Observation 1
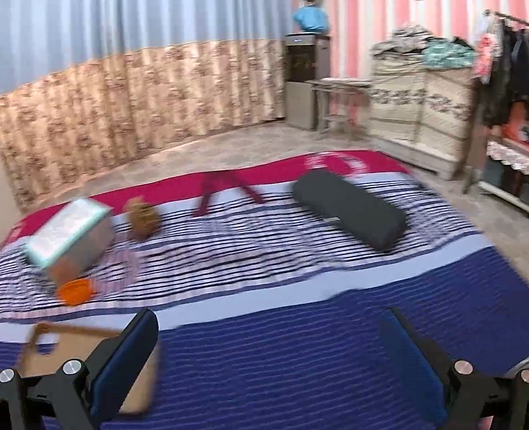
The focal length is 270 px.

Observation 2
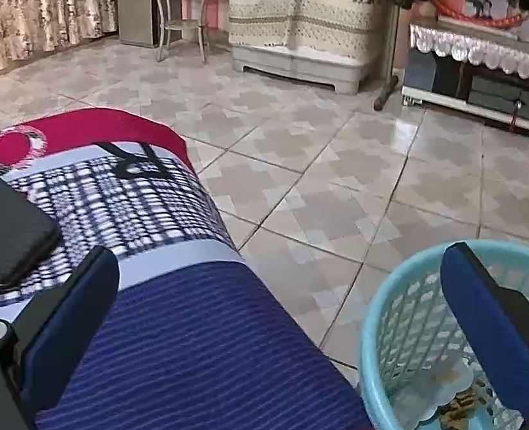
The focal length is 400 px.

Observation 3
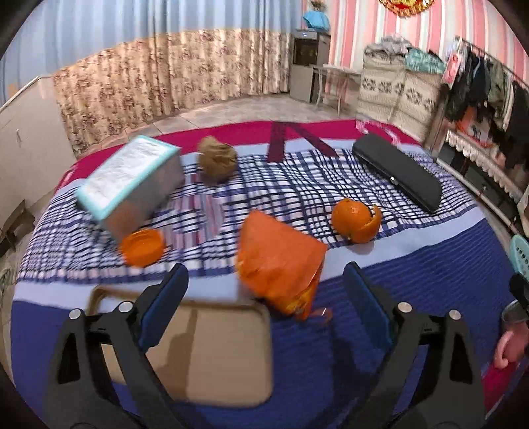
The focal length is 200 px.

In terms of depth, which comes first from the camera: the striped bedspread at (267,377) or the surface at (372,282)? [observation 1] striped bedspread at (267,377)
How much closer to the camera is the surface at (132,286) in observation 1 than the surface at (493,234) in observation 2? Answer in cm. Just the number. 82.6
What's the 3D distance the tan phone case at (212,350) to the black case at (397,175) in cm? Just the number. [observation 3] 28.0
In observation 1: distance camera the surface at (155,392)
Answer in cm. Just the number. 15.7
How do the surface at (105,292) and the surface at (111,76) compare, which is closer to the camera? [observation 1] surface at (105,292)
